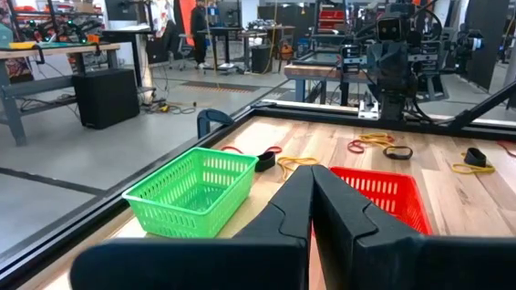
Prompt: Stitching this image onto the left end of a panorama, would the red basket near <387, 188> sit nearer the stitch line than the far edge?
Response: Yes.

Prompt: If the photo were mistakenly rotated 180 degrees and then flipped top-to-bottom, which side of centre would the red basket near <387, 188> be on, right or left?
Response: Left.

